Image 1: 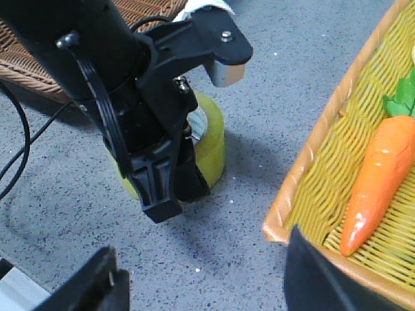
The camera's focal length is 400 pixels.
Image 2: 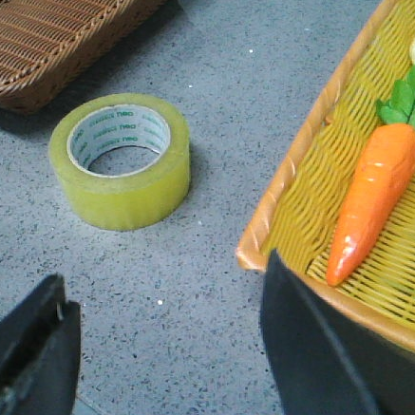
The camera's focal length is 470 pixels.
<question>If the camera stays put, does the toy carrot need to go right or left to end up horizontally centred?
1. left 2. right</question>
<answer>1</answer>
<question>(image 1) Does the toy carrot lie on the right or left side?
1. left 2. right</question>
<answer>2</answer>
